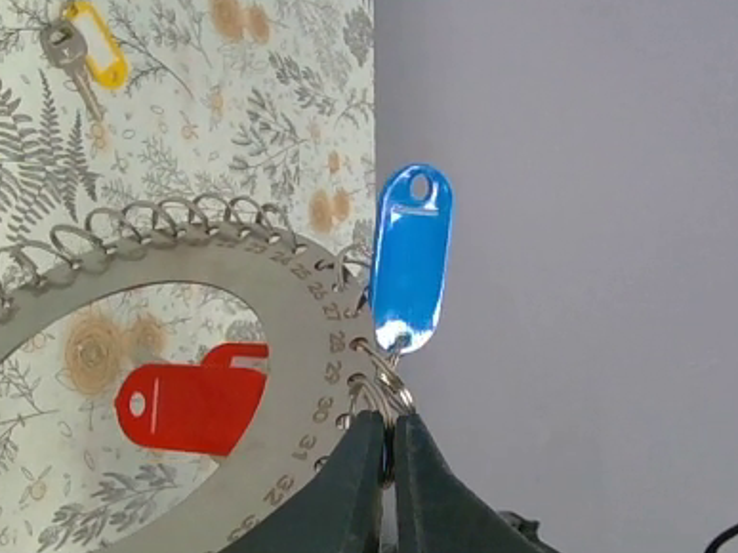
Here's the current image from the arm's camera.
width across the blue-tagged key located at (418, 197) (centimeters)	2
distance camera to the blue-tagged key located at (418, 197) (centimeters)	19
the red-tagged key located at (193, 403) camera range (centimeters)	20
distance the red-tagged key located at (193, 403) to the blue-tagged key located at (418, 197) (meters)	0.08
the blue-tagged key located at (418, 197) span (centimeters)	5
